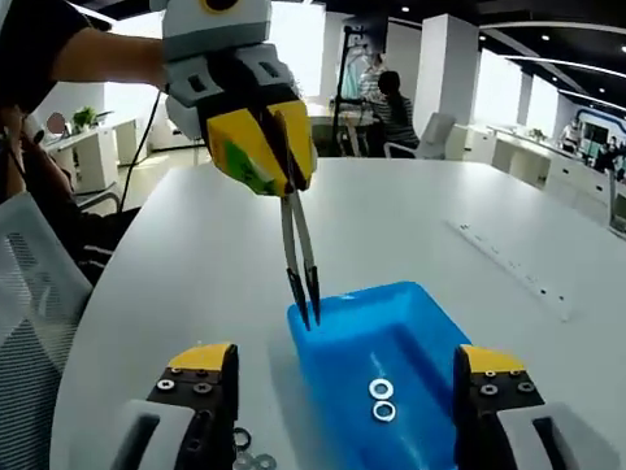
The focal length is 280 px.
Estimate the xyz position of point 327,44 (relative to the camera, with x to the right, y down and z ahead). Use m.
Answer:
(0.143, -3.023, 3.617)

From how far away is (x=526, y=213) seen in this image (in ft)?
1.721

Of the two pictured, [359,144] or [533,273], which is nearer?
[533,273]

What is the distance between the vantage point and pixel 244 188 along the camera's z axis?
58.2 cm

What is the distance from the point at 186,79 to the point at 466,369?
22.0 centimetres

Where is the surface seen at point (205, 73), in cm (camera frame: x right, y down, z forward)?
(-6.9, -9.7, 13.8)

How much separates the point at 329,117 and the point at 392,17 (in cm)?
326.3

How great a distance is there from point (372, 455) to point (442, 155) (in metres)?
2.350

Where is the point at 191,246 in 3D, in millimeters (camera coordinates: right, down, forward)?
(-179, 17, 375)

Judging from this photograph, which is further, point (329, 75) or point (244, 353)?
point (329, 75)

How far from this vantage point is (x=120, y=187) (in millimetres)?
2627

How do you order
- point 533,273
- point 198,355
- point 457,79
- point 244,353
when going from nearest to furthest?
point 198,355, point 244,353, point 533,273, point 457,79

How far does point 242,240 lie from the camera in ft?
1.299

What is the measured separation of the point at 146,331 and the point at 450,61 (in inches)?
179.50

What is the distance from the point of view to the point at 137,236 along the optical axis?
1.280ft

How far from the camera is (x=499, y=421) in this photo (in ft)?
0.220

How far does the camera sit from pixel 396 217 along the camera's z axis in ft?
1.561

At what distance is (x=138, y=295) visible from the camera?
27.8cm

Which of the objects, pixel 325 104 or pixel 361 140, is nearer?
pixel 361 140

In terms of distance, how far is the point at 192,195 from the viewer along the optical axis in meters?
0.545

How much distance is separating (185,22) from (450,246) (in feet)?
1.423

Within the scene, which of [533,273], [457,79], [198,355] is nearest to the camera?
[198,355]

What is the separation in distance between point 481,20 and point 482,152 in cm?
251.9
